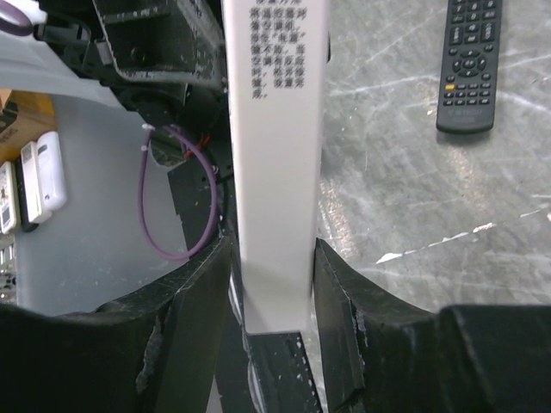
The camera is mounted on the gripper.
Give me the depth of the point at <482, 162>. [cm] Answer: 31.5 cm
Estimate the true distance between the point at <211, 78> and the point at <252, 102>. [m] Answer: 0.020 m
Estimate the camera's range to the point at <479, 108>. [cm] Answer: 30.0 cm
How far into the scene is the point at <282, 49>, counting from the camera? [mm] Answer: 97 mm
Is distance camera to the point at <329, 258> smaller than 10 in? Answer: Yes
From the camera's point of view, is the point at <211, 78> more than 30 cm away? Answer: No
